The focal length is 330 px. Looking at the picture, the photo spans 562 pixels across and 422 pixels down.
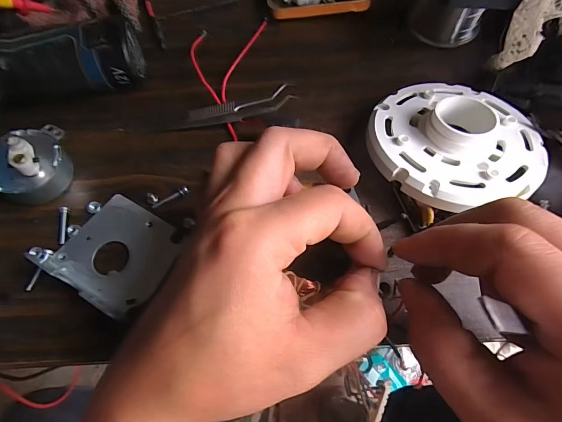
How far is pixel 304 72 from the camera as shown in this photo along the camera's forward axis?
0.945 ft

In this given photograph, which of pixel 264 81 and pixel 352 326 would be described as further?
pixel 264 81

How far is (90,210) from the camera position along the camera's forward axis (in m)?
0.228

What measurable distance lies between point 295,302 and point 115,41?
229 millimetres

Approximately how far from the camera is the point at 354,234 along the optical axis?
0.146 metres

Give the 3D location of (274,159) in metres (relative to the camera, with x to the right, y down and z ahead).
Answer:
(-0.003, -0.023, 0.151)

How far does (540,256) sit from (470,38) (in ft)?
0.891

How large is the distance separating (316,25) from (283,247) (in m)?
0.261

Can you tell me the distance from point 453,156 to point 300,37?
0.579ft

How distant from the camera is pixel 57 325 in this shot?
0.205 m

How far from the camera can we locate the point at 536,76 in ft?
0.849

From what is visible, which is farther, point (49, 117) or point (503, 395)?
point (49, 117)

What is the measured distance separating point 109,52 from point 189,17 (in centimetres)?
10.8

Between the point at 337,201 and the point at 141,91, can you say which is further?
the point at 141,91

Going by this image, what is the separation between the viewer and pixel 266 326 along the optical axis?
0.397 ft

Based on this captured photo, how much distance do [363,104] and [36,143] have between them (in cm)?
23.7

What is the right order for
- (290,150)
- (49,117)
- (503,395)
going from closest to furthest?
(503,395)
(290,150)
(49,117)

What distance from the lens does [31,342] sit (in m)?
0.201

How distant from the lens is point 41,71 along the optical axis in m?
0.247

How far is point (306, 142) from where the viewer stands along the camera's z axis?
0.158m

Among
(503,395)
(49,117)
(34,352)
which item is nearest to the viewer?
(503,395)

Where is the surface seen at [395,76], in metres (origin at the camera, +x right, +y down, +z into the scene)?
(0.096, -0.113, 0.282)

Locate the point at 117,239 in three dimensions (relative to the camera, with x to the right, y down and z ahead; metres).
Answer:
(-0.109, 0.019, 0.222)
